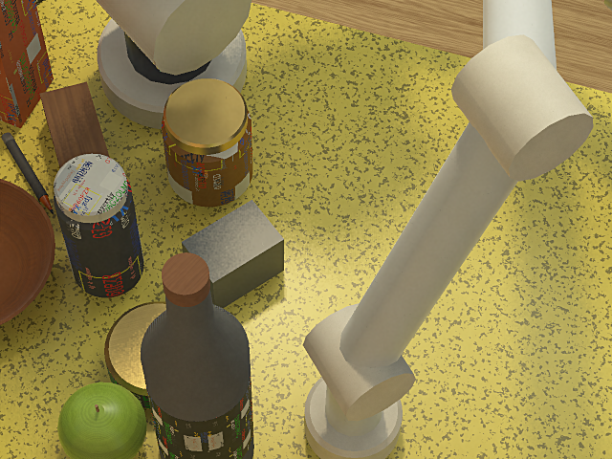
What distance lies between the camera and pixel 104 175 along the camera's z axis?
113.7 cm

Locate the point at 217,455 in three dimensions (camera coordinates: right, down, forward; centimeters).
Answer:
(-6.6, 16.9, 109.3)

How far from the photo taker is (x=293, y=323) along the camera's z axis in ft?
4.049

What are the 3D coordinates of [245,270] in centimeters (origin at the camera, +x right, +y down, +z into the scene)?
(-5.0, 3.4, 121.0)

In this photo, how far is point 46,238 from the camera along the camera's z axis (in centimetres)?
123.9

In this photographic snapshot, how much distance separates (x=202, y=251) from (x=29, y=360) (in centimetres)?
17.1

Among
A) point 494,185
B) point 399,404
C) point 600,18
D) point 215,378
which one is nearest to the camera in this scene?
point 494,185

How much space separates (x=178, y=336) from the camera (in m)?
0.963

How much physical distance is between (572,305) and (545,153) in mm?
406

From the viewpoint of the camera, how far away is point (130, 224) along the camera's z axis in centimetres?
116.6

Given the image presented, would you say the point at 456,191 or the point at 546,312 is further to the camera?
the point at 546,312

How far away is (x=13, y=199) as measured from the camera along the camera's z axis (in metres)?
1.260

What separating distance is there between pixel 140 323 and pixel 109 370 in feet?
0.152

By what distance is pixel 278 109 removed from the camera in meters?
1.342

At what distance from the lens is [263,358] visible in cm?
121.8

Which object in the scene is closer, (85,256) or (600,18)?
(85,256)

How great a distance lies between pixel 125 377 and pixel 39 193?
208 millimetres
